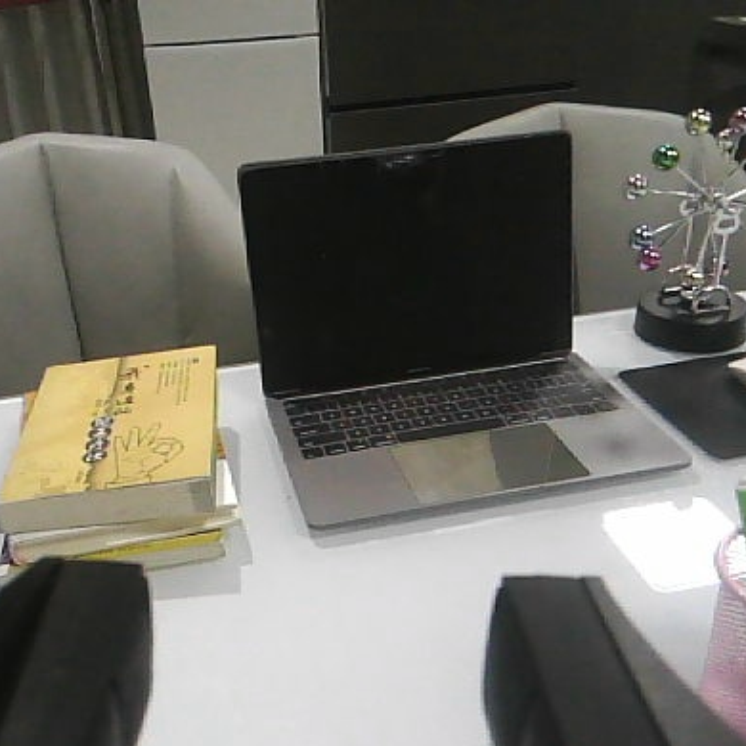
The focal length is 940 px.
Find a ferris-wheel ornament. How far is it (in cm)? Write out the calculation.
Location: (693, 314)
Opposite edges: (654, 343), (742, 108)
Span in the image = sqrt((742 - 654)^2 + (343 - 108)^2) = 251 px
Physical span ≈ 22.3 cm
Depth = focal length * physical span / span in the image = 940 * 22.3 / 251 = 83.5 cm
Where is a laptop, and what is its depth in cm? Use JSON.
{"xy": [425, 383], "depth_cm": 85.9}
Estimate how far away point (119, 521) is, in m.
0.642
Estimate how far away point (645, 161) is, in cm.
114.6
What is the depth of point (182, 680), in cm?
56.2
